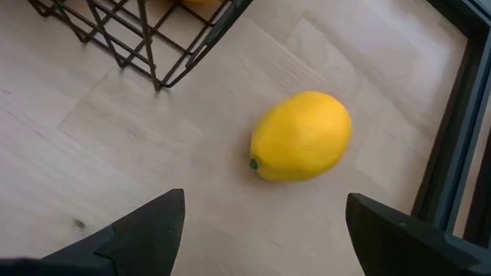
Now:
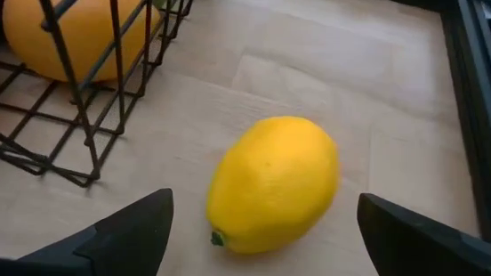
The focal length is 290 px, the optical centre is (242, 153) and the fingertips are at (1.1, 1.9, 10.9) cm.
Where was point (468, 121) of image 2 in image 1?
[442, 138]
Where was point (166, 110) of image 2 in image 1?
[229, 45]
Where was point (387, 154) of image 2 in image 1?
[376, 142]
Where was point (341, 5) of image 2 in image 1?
out of view
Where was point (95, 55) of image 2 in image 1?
out of view
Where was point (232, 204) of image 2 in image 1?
[275, 146]
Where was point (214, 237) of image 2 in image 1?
[253, 162]
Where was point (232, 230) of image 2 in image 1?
[269, 162]
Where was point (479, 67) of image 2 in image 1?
[471, 100]
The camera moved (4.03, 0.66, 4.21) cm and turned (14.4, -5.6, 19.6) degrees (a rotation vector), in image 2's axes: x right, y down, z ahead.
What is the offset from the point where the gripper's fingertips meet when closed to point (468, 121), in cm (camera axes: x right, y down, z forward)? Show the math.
Same point in image 1: (442, 138)
Lens distortion: small
Without the rotation = (442, 138) rotated by (-14.4, 5.6, -19.6) degrees = (478, 135)
Shift in y = 135 - 121 = 14 px
Pixels from centre = 135 - 153 = -18 px
Depth = (focal length * move down - pixels from centre * move ahead) / shift = (290 * 0.66 - (-18) * 4.21) / 14 = (191.4 - (-75.78)) / 14 = 267.18 / 14 = 19.1 cm
Right of the camera: about 15.1 cm
Down from the camera: about -2.2 cm
From the fingertips = (right, down, depth) - fingertips = (15.1, -2.2, 19.1) - (1.1, 1.9, 10.9) = (14.0, -4.1, 8.2) cm
If I closed now, would that point be between the fingertips? no
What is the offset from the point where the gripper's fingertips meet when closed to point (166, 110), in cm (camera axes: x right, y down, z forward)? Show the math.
Same point in image 1: (229, 45)
Lens distortion: small
Without the rotation = (229, 45) rotated by (-14.4, 5.6, -19.6) degrees = (235, 127)
Shift in x = 235 - 166 = 69 px
Pixels from centre = 235 - 242 = -7 px
Depth = (focal length * move right - pixels from centre * move ahead) / shift = (290 * 4.03 - (-7) * 4.21) / 69 = (1168.7 - (-29.47)) / 69 = 1198.17 / 69 = 17.4 cm
Right of the camera = (x - centre x) * depth / focal length = (166 - 242) * 17.4 / 290 = -4.6 cm
Down from the camera = (y - centre y) * depth / focal length = (110 - 153) * 17.4 / 290 = -2.6 cm
From the fingertips = (right, down, depth) - fingertips = (-4.6, -2.6, 17.4) - (1.1, 1.9, 10.9) = (-5.7, -4.5, 6.5) cm
If I closed now, would that point be between the fingertips? no
